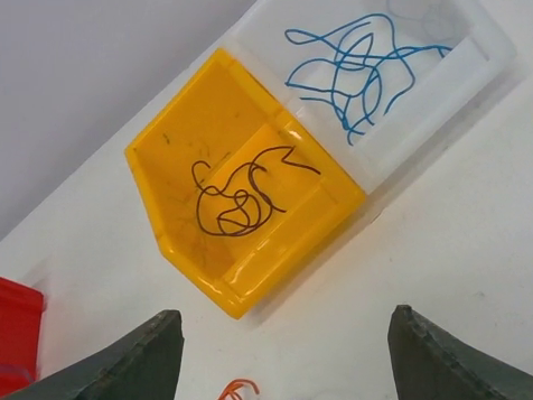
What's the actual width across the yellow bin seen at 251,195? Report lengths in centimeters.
Around 12.1 centimeters, I'd say.
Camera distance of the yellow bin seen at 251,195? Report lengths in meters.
Roughly 0.404 meters from the viewpoint.
